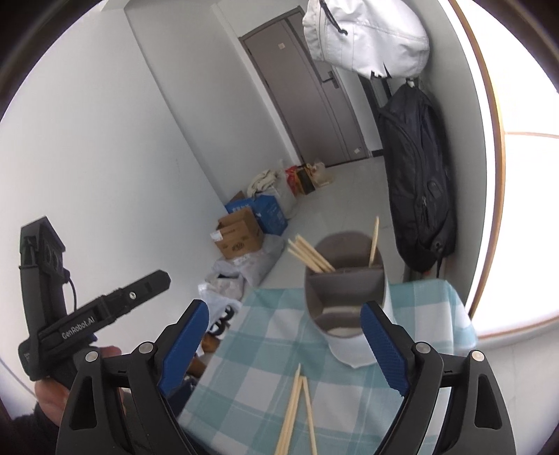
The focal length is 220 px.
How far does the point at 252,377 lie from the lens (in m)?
0.341

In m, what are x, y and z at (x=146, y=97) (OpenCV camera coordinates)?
(-0.893, -0.936, 0.929)

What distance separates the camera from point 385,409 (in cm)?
20.6

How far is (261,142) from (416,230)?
1.977 m

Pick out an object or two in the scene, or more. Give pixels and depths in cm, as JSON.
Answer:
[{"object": "loose chopsticks", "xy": [293, 411], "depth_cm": 25.9}, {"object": "holder", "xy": [346, 298], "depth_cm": 28.9}]

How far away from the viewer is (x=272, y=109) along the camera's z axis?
2.226 metres

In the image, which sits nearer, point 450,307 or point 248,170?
point 450,307

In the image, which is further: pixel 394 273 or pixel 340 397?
pixel 394 273

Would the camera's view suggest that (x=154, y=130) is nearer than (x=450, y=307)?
No

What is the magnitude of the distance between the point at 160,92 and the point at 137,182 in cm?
68.8

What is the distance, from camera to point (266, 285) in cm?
123.2

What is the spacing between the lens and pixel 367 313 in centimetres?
10.4

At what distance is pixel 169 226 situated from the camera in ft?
3.665

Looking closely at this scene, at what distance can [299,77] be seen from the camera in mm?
1902

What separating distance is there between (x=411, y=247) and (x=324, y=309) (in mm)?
330

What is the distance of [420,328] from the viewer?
0.279 m

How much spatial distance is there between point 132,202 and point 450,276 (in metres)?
1.407

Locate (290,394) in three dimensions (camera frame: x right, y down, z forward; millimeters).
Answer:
(8, 245, 287)
